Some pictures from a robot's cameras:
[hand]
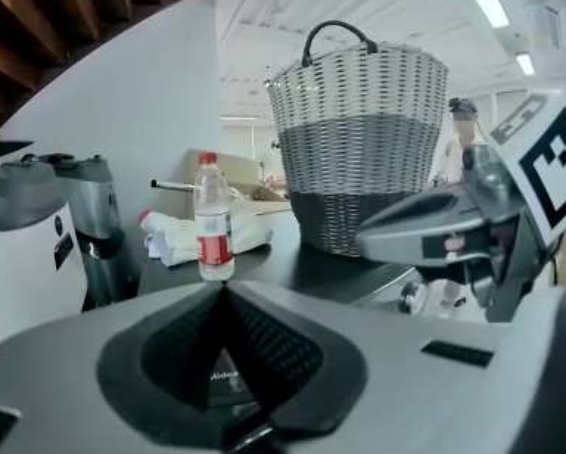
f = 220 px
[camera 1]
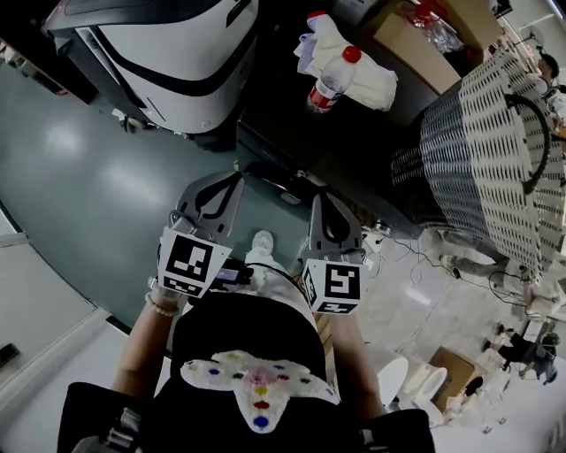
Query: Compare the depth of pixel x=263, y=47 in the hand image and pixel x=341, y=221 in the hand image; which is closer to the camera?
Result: The closer one is pixel x=341, y=221 in the hand image.
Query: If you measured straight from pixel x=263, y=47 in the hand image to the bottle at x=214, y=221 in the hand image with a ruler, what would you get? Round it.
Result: My estimate is 291cm.
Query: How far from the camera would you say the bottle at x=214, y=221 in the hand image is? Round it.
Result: 35cm.
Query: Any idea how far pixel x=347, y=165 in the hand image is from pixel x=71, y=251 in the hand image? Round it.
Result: That's roughly 74cm.
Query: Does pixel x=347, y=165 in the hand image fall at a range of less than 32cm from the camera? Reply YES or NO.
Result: NO
